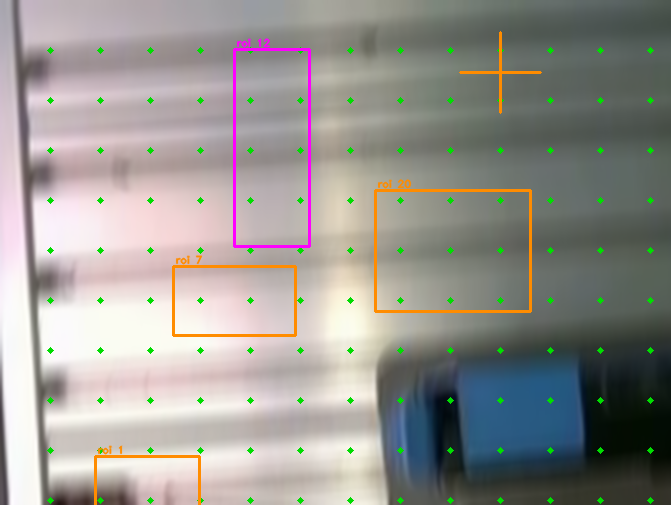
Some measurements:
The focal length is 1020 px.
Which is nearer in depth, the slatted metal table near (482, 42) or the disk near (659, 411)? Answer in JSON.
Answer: {"result": "disk"}
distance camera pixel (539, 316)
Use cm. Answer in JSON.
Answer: {"result_cm": 37.1}
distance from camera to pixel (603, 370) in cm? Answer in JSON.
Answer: {"result_cm": 21.4}
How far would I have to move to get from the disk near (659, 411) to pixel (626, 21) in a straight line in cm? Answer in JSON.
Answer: {"result_cm": 21.6}
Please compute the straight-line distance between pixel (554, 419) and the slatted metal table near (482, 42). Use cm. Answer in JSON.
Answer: {"result_cm": 21.5}
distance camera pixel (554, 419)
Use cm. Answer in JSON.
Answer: {"result_cm": 20.9}
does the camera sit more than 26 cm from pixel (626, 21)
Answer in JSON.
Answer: {"result": true}
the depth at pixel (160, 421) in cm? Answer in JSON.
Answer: {"result_cm": 38.9}
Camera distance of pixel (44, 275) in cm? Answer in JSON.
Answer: {"result_cm": 40.8}
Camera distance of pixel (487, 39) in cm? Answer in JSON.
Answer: {"result_cm": 39.1}
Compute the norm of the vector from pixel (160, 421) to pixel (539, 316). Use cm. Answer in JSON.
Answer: {"result_cm": 14.5}
